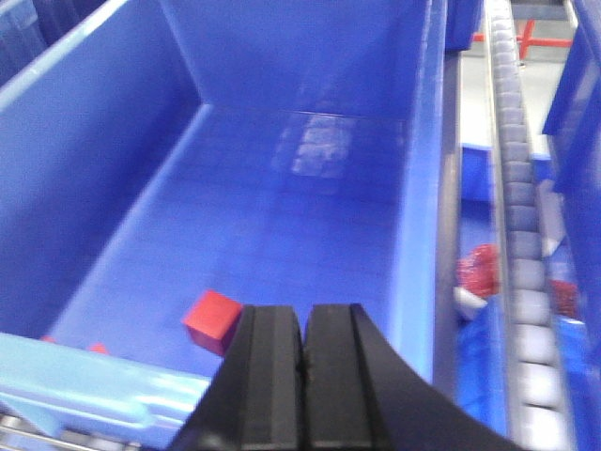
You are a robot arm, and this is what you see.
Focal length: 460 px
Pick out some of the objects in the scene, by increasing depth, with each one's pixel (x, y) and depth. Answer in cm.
metal roller rail: [539, 417], 35.8 cm
red object: [211, 322], 36.9 cm
blue plastic bin: [573, 126], 48.1 cm
blue plastic bin: [22, 39], 52.9 cm
blue plastic bin: [160, 154], 58.1 cm
blue plastic bin: [464, 16], 65.1 cm

